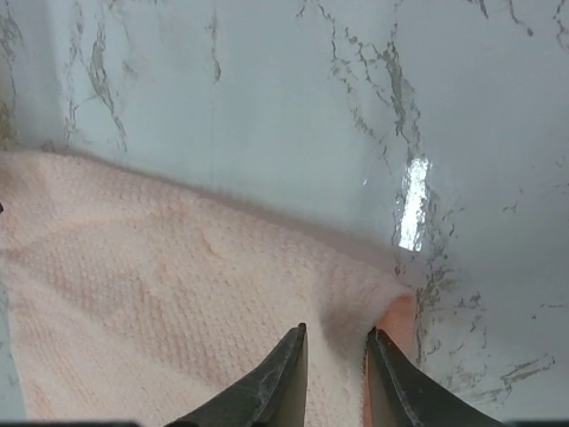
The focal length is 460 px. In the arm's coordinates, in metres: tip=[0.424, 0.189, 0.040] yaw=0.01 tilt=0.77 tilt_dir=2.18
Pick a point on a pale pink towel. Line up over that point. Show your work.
Pale pink towel: at (153, 291)
Where the gripper would land: (355, 326)
Error right in the picture ≈ -0.111 m
Error up in the picture ≈ -0.004 m
Picture right, in the arm's axes = (cos(yaw), sin(yaw)) = (cos(0.01), sin(0.01)) = (1.000, 0.010)
Picture up, in the arm's axes = (-sin(yaw), cos(yaw)) = (-0.010, 1.000)
Move = error right · picture right + error up · picture up = -0.111 · (1.000, 0.010) + (-0.004) · (-0.010, 1.000) = (-0.111, -0.005) m
Goal = tip + move = (0.424, 0.189) + (-0.111, -0.005) = (0.313, 0.184) m
Distance to move = √((-0.111)² + (-0.005)²) = 0.111 m
Already lined up (within 0.02 m)? 0.111 ≥ 0.02, so no
